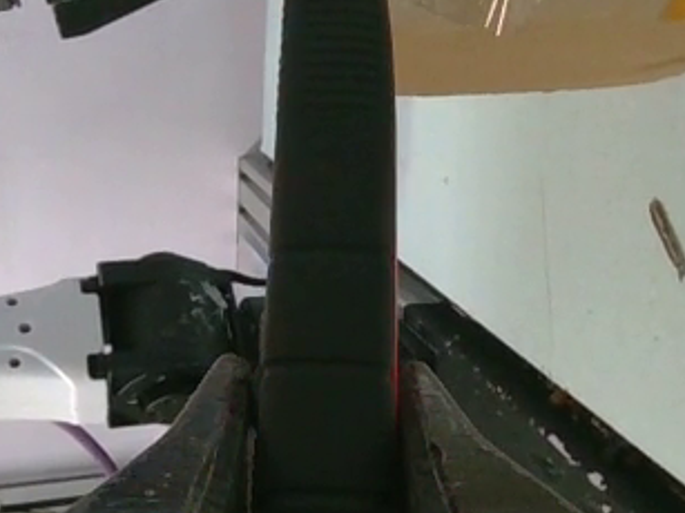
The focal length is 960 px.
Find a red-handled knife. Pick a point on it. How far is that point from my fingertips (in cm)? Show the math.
Where the fingertips would meet: at (326, 382), depth ≈ 14.9 cm
Red-handled knife: at (326, 177), depth ≈ 12.1 cm
Forward = object depth - fingertip depth = 12.1 - 14.9 = -2.8 cm
Right of the fingertips ≈ 0.0 cm
Down from the fingertips ≈ -2.9 cm
Straight-line distance = √(forward² + right² + down²) = √((-2.8)² + 0.0² + (-2.9)²) = 4.0 cm
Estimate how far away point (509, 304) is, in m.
0.396
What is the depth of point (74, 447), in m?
0.847
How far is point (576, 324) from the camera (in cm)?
34.8
